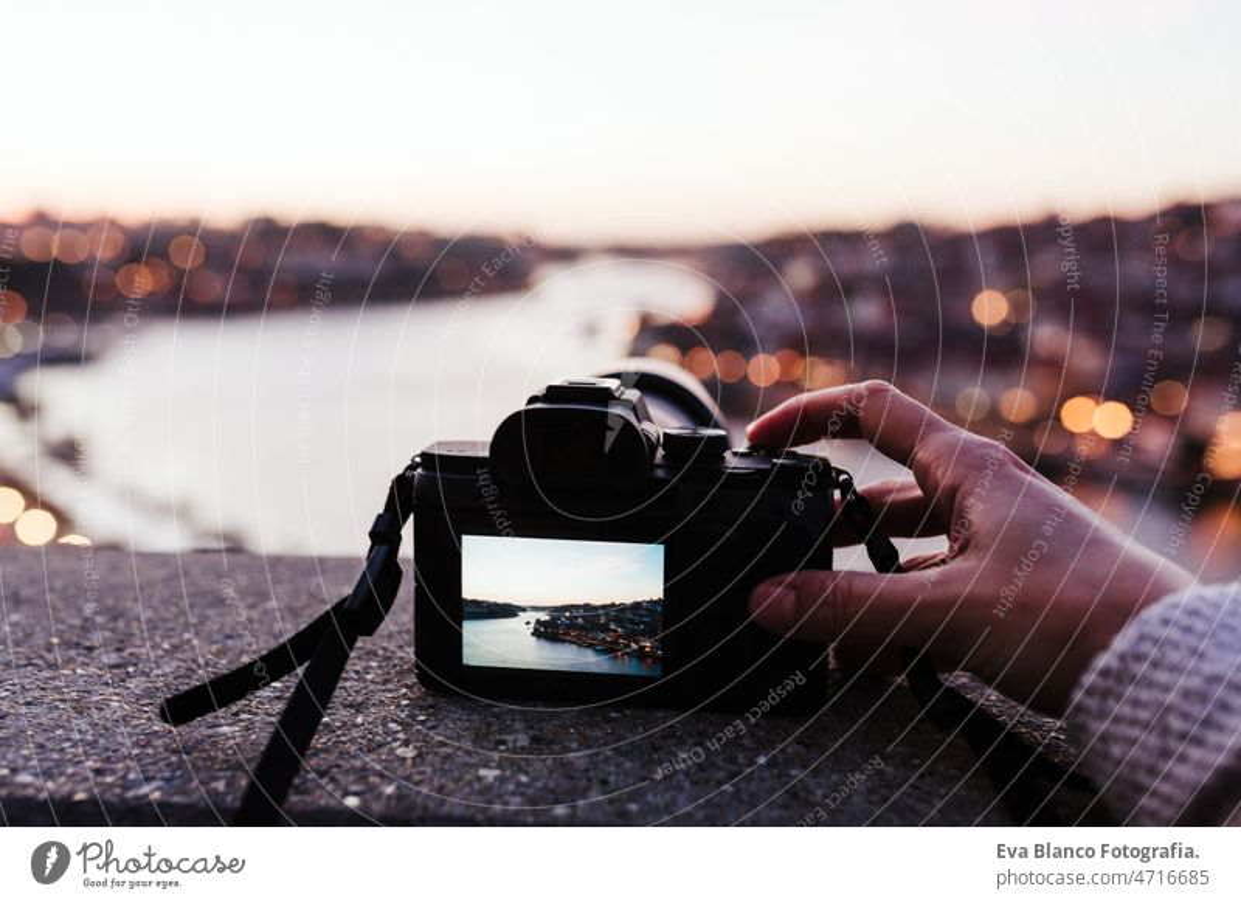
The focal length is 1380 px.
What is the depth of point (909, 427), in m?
0.44
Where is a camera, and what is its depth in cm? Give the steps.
Location: (615, 553)
Endpoints: (416, 546), (829, 556)
Span in the image = √((829 − 416)² + (556 − 546)²) = 413 px
Physical span ≈ 12.5 cm
Depth = focal length × physical span ÷ span in the image = 1380 × 12.5 ÷ 413 = 41.8 cm
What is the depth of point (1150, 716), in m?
0.35
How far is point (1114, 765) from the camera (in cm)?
35.8
